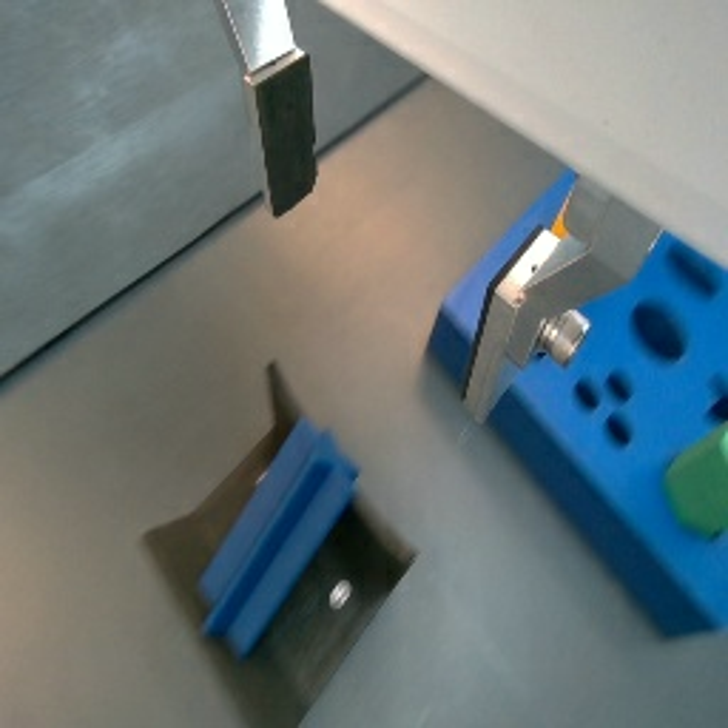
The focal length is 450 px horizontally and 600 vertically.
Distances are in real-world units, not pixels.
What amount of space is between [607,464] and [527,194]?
24.3cm

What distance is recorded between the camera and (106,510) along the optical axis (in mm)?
299

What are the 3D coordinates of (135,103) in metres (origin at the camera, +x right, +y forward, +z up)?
(-0.175, 0.349, 0.155)

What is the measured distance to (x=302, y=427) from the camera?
0.243 m

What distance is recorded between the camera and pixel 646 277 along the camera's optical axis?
35.8 centimetres

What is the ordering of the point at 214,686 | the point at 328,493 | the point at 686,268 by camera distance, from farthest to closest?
1. the point at 686,268
2. the point at 214,686
3. the point at 328,493

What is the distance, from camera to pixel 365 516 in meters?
0.256

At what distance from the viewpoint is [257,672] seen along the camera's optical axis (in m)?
0.253

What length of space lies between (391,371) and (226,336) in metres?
0.135

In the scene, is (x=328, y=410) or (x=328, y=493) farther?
(x=328, y=410)

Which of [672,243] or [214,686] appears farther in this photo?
[672,243]

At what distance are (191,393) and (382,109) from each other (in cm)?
30.9

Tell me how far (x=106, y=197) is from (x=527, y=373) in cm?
33.4

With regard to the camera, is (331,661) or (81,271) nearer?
(331,661)

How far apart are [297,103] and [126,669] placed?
0.871 ft

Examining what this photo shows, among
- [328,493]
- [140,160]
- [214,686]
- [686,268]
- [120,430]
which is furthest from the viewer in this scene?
[686,268]

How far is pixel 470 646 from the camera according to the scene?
0.947 feet

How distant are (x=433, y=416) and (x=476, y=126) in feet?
0.899

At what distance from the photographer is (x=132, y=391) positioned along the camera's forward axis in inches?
13.09

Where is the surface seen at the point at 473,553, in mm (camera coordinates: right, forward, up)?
(83, 312, -100)

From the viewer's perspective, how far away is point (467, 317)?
326 millimetres

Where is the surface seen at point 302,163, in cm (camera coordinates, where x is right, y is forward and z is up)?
(-1.8, 15.4, 5.2)

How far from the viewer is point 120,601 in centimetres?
27.9
